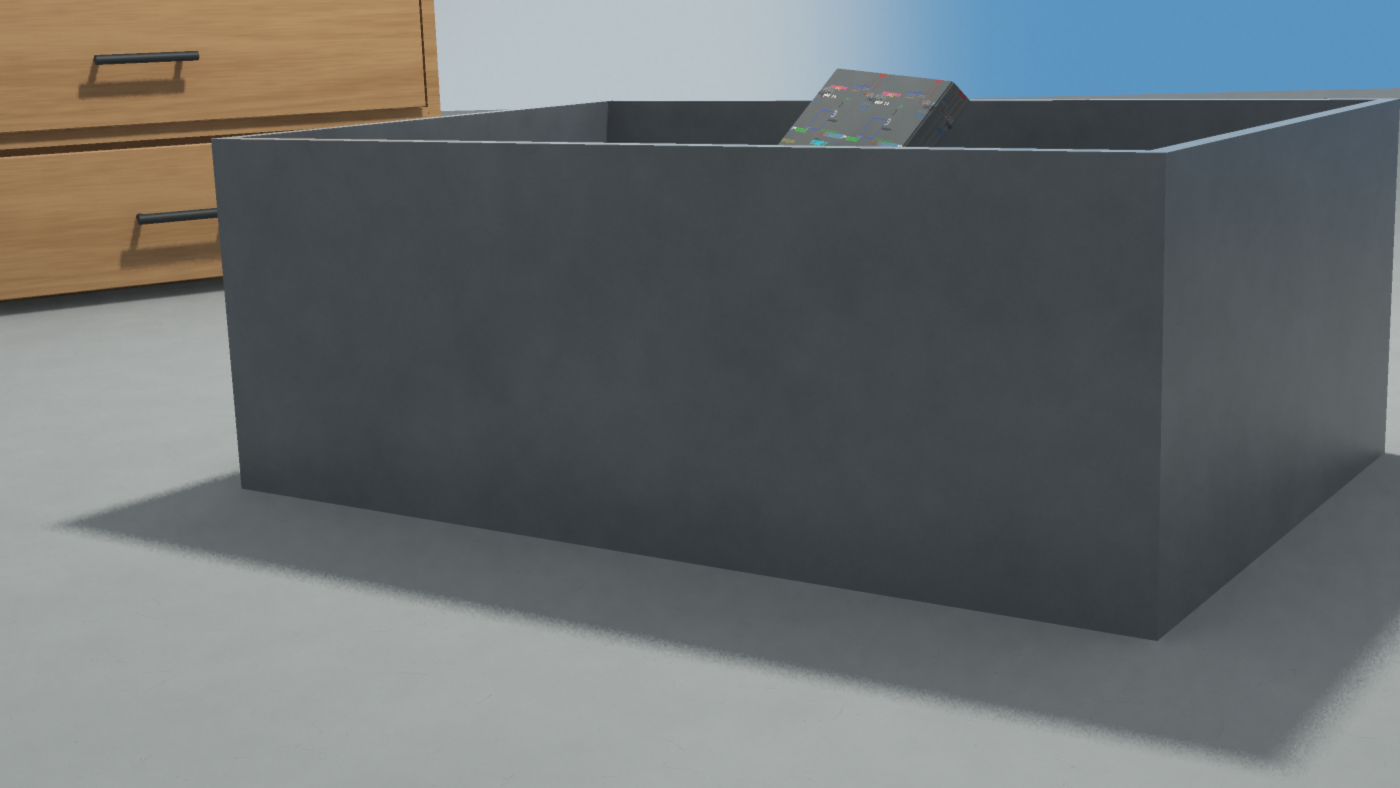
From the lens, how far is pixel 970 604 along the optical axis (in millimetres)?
883

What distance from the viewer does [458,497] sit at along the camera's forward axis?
3.477ft

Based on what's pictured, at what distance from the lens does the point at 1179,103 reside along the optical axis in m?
1.176

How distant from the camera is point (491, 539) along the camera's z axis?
1.031 metres

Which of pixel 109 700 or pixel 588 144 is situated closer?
pixel 109 700

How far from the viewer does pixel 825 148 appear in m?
0.881

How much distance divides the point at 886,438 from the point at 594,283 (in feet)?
0.611

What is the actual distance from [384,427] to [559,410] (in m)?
0.134

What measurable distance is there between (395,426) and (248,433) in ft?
0.418

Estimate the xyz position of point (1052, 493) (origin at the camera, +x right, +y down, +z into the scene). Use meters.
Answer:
(0.163, 0.046, 0.848)

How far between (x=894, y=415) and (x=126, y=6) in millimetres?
1415

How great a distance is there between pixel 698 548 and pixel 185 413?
583mm

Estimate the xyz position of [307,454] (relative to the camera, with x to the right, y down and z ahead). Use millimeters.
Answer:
(-240, 37, 1124)

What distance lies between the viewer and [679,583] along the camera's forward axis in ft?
3.086

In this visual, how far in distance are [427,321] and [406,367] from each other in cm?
3.4

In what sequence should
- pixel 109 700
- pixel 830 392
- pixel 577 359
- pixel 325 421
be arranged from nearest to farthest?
pixel 109 700
pixel 830 392
pixel 577 359
pixel 325 421

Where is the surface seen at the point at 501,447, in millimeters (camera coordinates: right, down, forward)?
(-112, 30, 1034)

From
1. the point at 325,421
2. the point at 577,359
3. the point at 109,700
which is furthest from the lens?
the point at 325,421

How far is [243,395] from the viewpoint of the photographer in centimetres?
114.7

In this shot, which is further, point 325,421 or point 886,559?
point 325,421

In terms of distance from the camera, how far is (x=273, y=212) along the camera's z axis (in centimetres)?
110.1

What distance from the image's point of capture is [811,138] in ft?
3.772
